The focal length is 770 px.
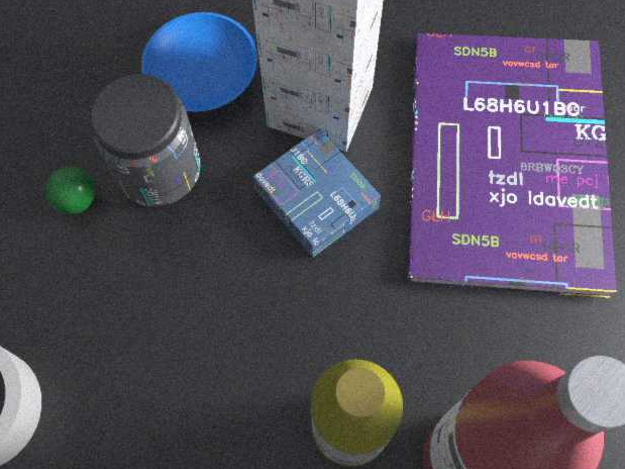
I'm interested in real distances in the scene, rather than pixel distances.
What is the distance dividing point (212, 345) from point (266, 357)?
1.83 inches

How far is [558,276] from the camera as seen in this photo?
2.144ft

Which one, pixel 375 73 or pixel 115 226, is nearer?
pixel 115 226

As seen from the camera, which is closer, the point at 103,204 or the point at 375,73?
the point at 103,204

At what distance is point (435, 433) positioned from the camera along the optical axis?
567 millimetres

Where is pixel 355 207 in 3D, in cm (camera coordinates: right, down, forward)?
(3.7, -2.3, 66.4)

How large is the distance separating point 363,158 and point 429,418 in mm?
239

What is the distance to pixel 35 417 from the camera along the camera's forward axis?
620mm

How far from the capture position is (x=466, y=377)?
0.64 metres

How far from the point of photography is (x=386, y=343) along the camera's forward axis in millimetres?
650

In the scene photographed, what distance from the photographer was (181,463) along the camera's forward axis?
0.61 meters

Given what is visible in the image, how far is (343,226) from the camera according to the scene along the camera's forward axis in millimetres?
667

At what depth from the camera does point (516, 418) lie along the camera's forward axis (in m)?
0.40

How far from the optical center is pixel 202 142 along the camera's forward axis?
0.72 m

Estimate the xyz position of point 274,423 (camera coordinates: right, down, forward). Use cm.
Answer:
(-3.1, 15.2, 62.6)

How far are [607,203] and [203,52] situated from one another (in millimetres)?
396

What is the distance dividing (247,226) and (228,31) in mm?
201

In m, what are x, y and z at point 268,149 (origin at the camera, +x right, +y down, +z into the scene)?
(-0.041, -0.079, 0.717)

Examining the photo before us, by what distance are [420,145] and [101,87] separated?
31.2cm

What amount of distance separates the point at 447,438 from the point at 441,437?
1.06 inches
